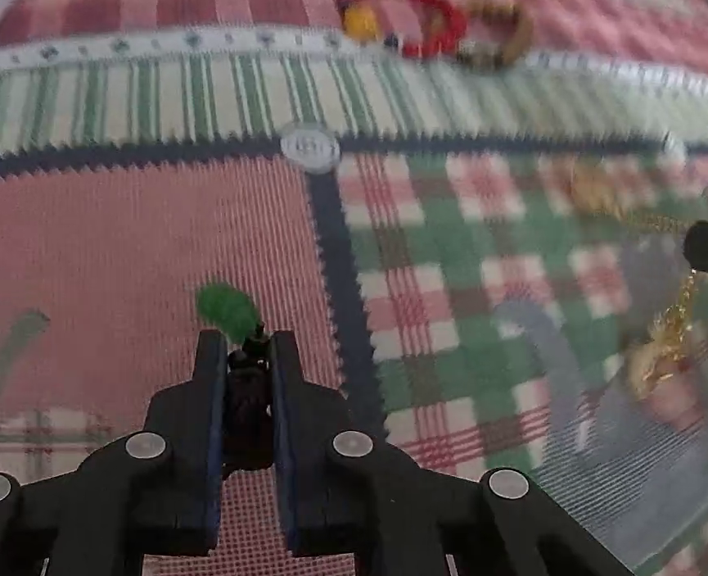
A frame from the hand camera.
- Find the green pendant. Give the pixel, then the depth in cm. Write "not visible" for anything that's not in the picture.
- <224, 309>, 15 centimetres
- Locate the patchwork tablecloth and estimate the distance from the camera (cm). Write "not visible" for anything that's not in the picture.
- <125, 249>, 15 centimetres
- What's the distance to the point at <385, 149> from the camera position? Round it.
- It's about 20 centimetres away.
